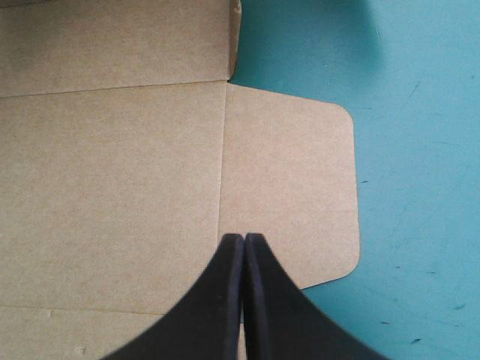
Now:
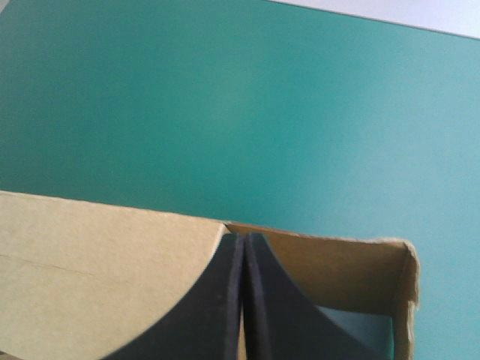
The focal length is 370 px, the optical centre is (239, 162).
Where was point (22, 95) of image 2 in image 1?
out of view
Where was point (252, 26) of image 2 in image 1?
out of view
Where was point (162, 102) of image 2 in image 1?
out of view
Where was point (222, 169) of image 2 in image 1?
out of view
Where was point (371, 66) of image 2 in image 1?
out of view
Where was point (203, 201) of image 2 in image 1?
out of view
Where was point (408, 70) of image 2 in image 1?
out of view
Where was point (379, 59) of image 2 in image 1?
out of view
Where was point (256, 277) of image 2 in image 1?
on the gripper
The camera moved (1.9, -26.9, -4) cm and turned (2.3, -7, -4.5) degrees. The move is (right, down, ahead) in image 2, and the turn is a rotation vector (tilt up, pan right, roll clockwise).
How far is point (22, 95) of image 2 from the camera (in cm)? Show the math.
Same point in image 1: out of view, so can't triangulate
Depth by eye ≈ 52.9 cm
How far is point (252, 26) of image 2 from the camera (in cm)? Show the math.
Same point in image 1: out of view, so can't triangulate
Depth by eye ≈ 50.1 cm
